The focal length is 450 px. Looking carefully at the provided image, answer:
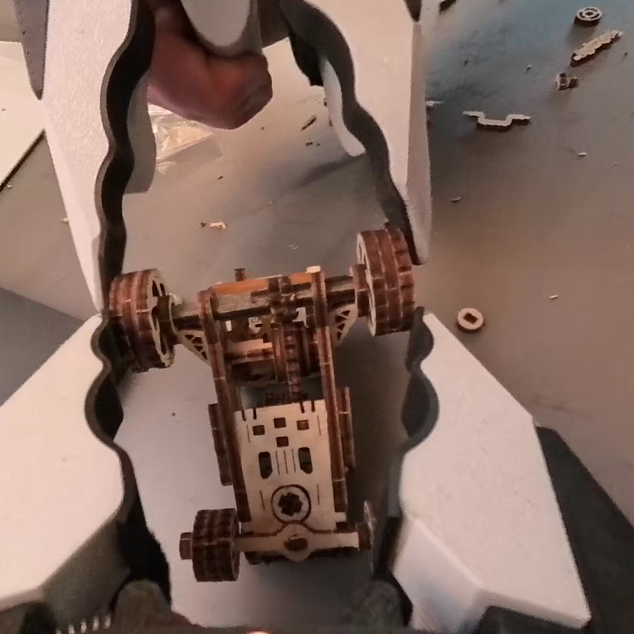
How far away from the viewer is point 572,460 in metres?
0.084

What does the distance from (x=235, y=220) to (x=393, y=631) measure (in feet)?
0.711

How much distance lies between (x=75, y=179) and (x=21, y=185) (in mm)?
186

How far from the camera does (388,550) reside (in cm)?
7.2

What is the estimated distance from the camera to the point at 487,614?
0.059 m

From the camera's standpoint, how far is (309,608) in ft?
0.486

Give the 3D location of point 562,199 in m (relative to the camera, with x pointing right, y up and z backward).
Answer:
(0.112, 0.053, -0.233)

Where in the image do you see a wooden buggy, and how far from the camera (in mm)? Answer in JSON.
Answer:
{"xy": [282, 468], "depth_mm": 140}

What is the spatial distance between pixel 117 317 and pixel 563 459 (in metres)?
0.112

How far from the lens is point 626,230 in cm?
22.2

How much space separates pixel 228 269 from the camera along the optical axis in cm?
22.5

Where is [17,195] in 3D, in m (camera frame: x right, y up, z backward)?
(-0.188, 0.075, -0.263)

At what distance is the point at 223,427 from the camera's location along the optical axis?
0.453 feet

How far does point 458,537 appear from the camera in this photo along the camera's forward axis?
0.220ft

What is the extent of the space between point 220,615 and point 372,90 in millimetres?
176

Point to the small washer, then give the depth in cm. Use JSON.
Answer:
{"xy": [470, 318], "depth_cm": 20.3}
